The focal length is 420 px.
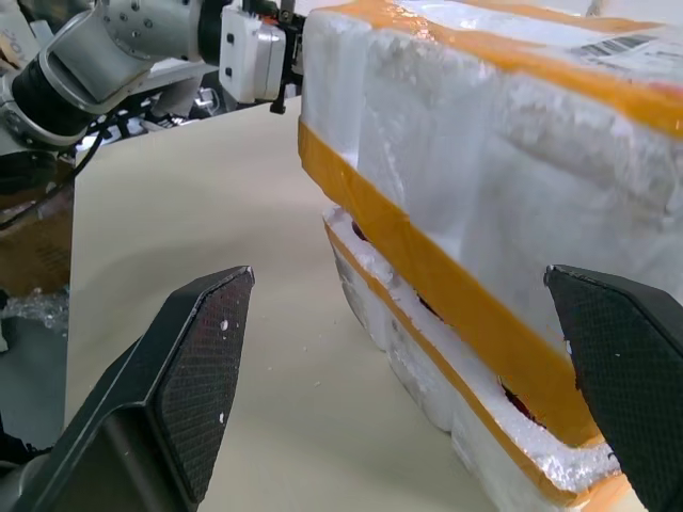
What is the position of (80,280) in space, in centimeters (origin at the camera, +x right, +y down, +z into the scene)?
(-29.2, 2.8, 47.3)

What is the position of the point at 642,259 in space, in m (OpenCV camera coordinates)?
(0.073, 0.001, 0.100)

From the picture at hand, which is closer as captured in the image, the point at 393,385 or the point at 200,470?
the point at 200,470

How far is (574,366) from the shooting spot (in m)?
0.092

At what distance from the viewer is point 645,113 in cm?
9.1

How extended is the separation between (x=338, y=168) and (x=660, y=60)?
156mm

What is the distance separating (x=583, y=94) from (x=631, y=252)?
1.57 inches

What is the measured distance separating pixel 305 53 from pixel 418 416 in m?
0.245

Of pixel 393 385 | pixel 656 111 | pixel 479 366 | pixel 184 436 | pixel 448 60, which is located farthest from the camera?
pixel 393 385

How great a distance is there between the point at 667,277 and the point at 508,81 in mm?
65

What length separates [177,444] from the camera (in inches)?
2.45

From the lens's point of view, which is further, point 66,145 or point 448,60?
point 66,145

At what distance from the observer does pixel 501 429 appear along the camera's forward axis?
0.183 m

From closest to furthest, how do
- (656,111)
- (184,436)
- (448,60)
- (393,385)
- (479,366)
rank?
(184,436) → (656,111) → (448,60) → (479,366) → (393,385)

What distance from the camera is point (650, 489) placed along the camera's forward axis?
68 mm

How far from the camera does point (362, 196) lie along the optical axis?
22.9 centimetres

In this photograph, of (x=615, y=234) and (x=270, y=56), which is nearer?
(x=615, y=234)

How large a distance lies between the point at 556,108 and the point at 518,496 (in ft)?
0.636

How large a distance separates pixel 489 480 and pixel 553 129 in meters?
0.206

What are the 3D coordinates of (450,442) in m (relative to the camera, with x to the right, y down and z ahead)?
(0.074, 0.123, 0.276)

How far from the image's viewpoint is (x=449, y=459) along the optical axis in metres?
0.268

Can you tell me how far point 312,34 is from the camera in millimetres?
225

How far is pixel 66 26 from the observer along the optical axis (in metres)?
0.304
